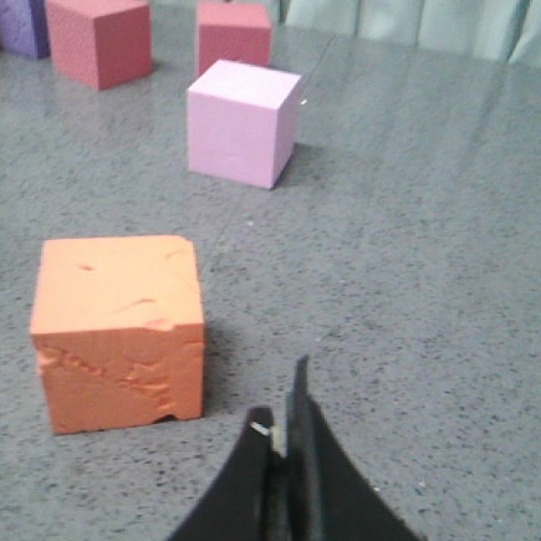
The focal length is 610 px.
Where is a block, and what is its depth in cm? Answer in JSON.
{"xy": [118, 341], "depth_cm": 23.3}
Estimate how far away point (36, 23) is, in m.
0.549
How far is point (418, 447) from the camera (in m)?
0.272
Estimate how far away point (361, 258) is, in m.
0.378
